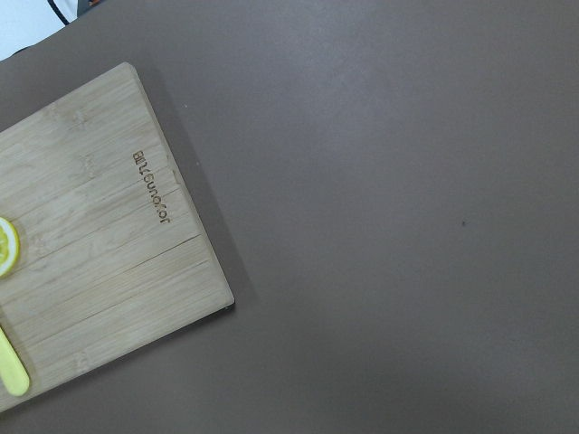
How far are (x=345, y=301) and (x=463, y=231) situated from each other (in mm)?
111

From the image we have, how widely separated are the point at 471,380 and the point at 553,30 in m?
0.288

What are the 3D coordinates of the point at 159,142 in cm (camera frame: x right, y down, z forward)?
(-11.6, -6.5, 37.0)

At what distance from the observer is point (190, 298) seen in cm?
35.3

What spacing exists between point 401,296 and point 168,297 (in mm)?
194

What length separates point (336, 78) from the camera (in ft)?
1.196

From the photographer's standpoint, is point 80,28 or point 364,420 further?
point 80,28

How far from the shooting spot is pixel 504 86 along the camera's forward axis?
0.340m

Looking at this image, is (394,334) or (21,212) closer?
(394,334)

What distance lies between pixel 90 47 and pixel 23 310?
0.256 meters

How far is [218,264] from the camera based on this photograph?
36.0 centimetres

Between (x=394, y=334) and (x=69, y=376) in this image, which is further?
(x=69, y=376)

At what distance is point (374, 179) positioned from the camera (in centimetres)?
35.1

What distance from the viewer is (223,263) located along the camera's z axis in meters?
0.367

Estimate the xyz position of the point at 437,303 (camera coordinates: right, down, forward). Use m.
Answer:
(0.117, 0.070, 0.335)

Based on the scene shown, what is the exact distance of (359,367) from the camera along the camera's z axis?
1.117ft

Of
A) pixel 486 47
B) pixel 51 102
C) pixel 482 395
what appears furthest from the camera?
pixel 51 102

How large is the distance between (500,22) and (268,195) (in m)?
0.241

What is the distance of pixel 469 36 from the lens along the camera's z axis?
34.8cm

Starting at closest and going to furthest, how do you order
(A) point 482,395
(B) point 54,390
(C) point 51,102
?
(A) point 482,395 < (B) point 54,390 < (C) point 51,102

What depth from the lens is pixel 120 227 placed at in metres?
0.369

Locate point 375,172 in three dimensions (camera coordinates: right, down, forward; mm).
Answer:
(72, -37, 352)

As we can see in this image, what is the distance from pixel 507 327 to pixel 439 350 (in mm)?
55
